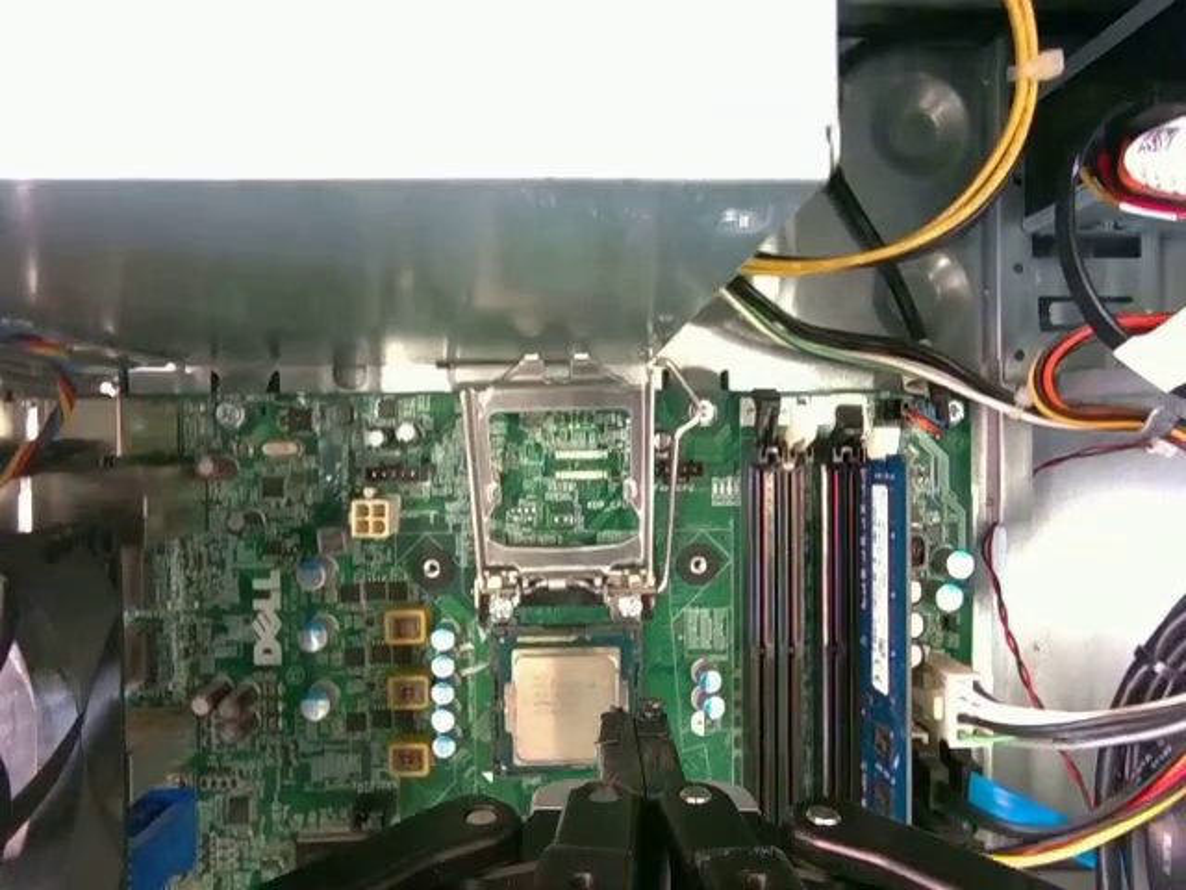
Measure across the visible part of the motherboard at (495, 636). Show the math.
Physical size ≈ 23.6 cm
Edges: (140, 642), (970, 629)
Apparent size = sqrt((970 - 140)^2 + (642 - 629)^2) = 830 px
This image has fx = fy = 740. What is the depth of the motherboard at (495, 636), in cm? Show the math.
Distance = focal length * physical size / apparent size = 740 * 23.6 / 830 = 21.0 cm
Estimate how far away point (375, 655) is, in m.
0.20
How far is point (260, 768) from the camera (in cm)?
20.5
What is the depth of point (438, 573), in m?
0.21
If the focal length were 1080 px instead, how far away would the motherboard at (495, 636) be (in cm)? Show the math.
Distance = focal length * physical size / apparent size = 1080 * 23.6 / 830 = 30.7 cm
